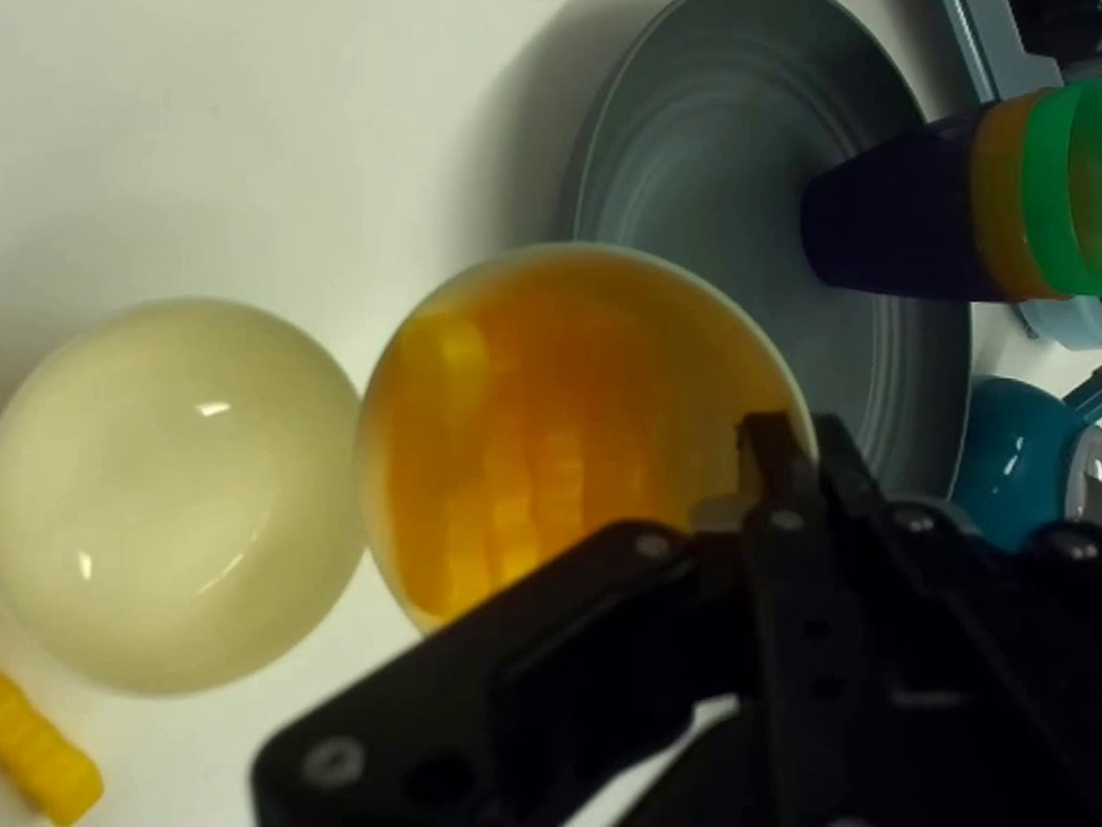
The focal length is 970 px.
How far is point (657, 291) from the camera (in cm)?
17.1
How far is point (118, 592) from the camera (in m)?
0.21
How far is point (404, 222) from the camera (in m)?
0.28
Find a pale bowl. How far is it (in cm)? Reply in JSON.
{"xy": [170, 496], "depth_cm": 22.0}
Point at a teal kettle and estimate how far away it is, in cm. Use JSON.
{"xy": [1014, 459], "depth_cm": 44.2}
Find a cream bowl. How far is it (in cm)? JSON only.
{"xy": [706, 393], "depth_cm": 17.0}
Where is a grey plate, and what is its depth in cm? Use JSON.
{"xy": [672, 167], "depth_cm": 35.6}
